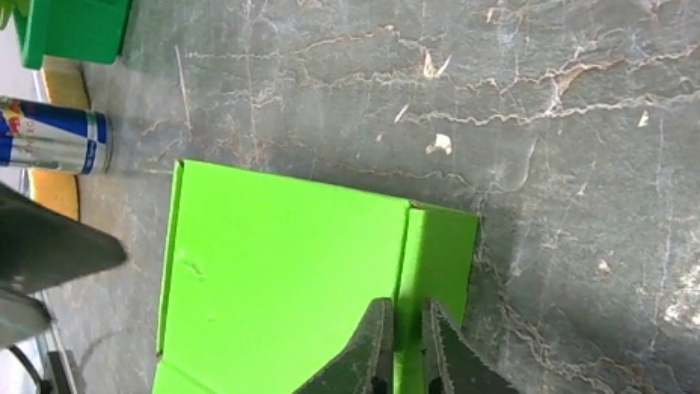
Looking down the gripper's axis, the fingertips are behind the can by two hundred fifty millimetres.
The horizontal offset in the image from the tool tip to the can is two hundred eighty-nine millimetres left.
